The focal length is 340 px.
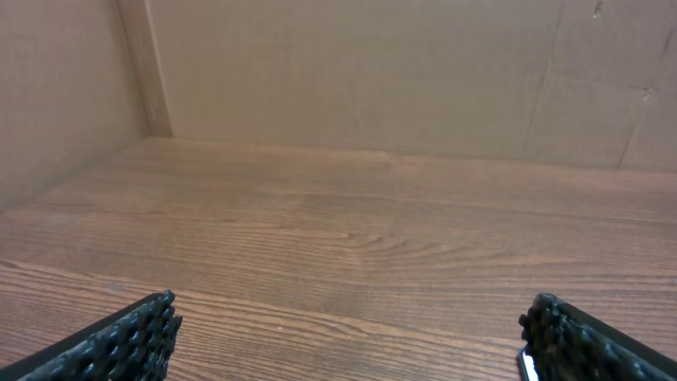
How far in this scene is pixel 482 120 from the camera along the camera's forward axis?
56.8cm

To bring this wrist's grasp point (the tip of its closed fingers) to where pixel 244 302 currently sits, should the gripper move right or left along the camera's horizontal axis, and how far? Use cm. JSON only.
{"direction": "left", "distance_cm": 8.8}

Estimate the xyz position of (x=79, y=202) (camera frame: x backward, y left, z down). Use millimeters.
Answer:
(-487, 372, 16)

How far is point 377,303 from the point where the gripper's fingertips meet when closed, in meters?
0.24

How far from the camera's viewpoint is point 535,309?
3.60 inches

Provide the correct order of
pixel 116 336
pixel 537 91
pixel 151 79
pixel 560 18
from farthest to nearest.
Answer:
pixel 151 79
pixel 537 91
pixel 560 18
pixel 116 336

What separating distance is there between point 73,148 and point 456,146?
0.65 metres

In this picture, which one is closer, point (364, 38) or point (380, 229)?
point (380, 229)

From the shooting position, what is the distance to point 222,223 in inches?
17.12

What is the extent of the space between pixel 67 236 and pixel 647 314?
618 millimetres

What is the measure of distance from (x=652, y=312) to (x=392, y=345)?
0.772 feet

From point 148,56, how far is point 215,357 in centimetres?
59.4

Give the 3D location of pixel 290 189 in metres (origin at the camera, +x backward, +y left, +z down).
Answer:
(-0.509, 0.073, -0.002)

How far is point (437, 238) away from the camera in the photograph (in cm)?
40.0

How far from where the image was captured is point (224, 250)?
39.0 centimetres

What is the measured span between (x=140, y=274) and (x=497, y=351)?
13.68 inches

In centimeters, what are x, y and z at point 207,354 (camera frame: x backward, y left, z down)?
(-27.5, 10.6, 13.1)

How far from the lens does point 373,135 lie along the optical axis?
619mm

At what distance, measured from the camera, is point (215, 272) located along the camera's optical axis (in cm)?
35.8

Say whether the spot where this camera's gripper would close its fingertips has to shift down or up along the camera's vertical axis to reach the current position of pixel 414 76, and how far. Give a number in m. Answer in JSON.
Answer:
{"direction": "up", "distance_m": 0.221}

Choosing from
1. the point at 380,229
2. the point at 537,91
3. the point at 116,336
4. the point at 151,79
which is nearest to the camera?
the point at 116,336

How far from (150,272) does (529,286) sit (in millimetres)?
385

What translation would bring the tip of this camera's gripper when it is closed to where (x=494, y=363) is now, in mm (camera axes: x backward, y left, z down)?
(-168, -120, 99)

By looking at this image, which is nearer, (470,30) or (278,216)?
(278,216)

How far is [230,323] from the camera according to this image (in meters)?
0.30

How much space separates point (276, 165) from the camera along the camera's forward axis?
580 millimetres

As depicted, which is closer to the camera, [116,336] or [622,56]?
[116,336]
